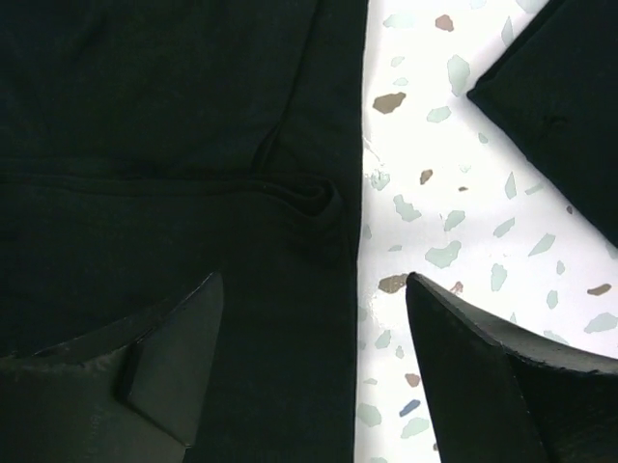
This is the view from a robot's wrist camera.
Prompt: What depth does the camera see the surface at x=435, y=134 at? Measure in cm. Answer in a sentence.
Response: The surface at x=435, y=134 sits 22 cm from the camera.

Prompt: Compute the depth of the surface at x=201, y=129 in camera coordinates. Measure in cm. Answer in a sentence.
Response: The depth of the surface at x=201, y=129 is 21 cm.

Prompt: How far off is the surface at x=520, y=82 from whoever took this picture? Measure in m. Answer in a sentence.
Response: Measured from the camera, the surface at x=520, y=82 is 0.19 m away.

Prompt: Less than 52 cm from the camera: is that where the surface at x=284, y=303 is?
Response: yep

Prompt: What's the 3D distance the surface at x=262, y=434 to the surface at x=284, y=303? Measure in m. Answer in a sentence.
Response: The direct distance between the surface at x=262, y=434 and the surface at x=284, y=303 works out to 0.09 m.

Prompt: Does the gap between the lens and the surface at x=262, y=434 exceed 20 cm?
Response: yep

